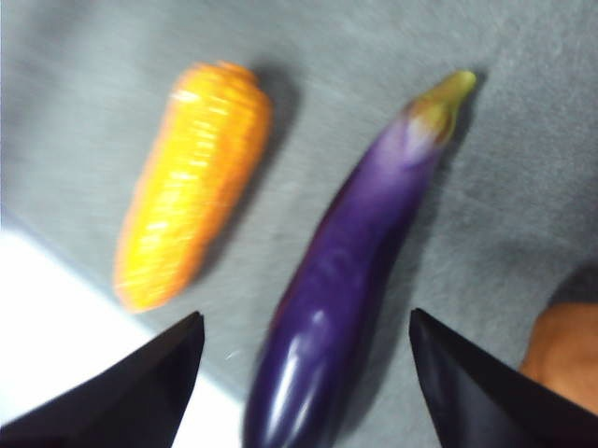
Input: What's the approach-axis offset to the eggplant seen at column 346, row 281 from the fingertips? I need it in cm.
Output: 4.6 cm.
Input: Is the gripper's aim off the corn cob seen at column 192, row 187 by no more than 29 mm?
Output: No.
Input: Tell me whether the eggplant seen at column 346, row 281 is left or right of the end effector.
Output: Right.
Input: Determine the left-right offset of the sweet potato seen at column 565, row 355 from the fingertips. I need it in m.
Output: Right by 0.080 m.
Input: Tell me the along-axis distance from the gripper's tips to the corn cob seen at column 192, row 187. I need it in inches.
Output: 3.6 in.
